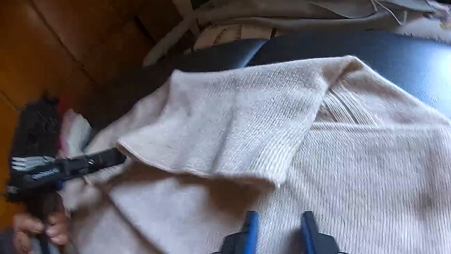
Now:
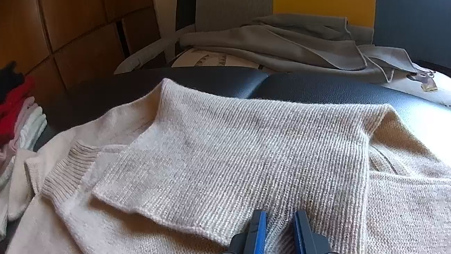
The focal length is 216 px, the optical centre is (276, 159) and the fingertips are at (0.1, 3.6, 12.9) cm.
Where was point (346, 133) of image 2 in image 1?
[304, 87]
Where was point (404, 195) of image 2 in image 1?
[353, 144]
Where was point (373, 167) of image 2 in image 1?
[332, 117]
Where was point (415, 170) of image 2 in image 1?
[384, 117]
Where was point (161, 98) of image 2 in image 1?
[171, 86]
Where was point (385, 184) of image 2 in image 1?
[333, 134]
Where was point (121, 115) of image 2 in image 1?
[145, 106]
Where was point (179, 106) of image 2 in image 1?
[184, 88]
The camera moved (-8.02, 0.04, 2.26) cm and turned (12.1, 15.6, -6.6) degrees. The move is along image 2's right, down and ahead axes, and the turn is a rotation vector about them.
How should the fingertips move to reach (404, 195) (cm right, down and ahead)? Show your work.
Match in image 1: (353, 144)
Lens distortion: too large to triangulate
Depth ≈ 13.6 cm
Right of the camera ≈ 9.4 cm
Down from the camera ≈ 2.6 cm
Offset = (right, down, depth) - fingertips = (9.4, 2.6, 13.6) - (0.1, 3.6, 12.9) = (9.3, -1.0, 0.7) cm
Between the fingers? no
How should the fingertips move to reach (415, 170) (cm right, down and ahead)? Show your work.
Match in image 1: (384, 117)
Lens distortion: too large to triangulate
Depth ≈ 15.6 cm
Right of the camera ≈ 11.9 cm
Down from the camera ≈ 0.9 cm
Offset = (right, down, depth) - fingertips = (11.9, 0.9, 15.6) - (0.1, 3.6, 12.9) = (11.8, -2.7, 2.7) cm
Between the fingers? no
